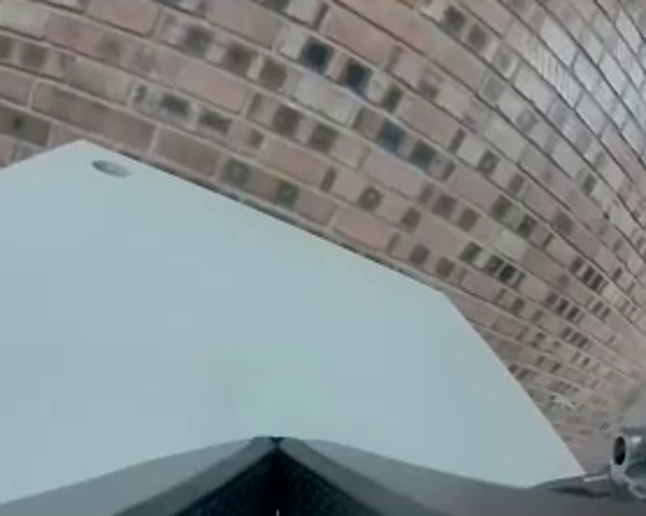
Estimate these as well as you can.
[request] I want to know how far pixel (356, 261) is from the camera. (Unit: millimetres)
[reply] approx. 669 mm
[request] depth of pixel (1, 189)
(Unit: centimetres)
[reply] approx. 27 cm
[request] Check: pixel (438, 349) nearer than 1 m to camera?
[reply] yep
